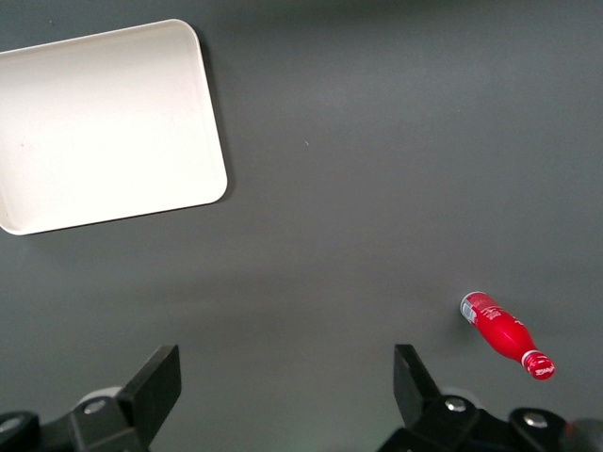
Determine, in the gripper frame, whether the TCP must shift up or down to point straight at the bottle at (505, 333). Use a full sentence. For pointing at the bottle at (505, 333), the required vertical shift in the gripper frame is down.
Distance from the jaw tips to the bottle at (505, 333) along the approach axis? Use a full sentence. Depth-wise, along the approach, the bottle at (505, 333) lies in front of the fingers by 306 mm.
